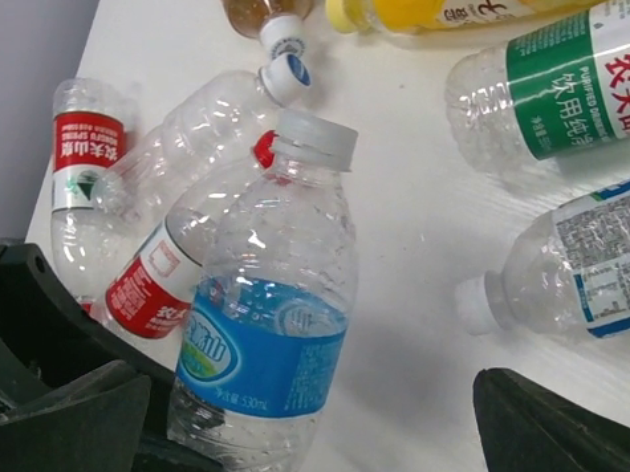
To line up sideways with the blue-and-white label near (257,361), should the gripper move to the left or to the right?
left
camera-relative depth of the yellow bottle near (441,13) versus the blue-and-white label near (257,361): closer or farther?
farther
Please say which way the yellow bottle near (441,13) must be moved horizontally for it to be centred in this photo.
left
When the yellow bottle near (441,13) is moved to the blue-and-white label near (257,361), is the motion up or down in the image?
down
